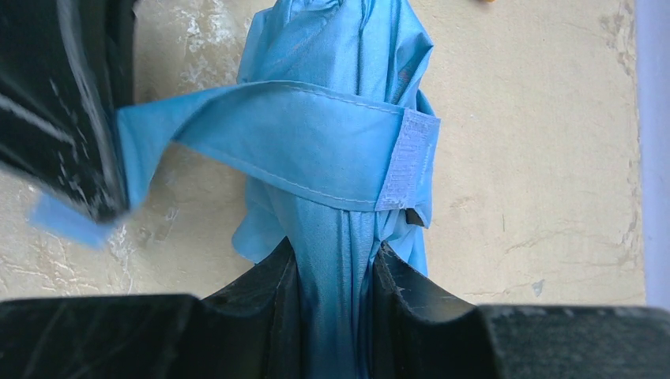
1. 0.05 m — is the umbrella at x=340, y=72 closer than that to the camera?
No.
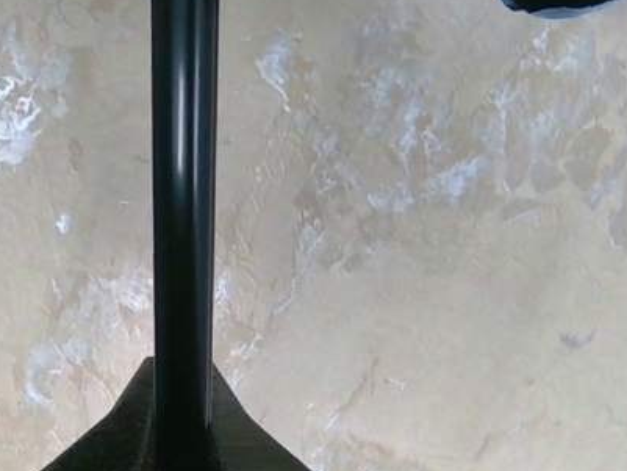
2. 0.5 m — is the point at x=588, y=60 closer than that to the camera?
Yes.
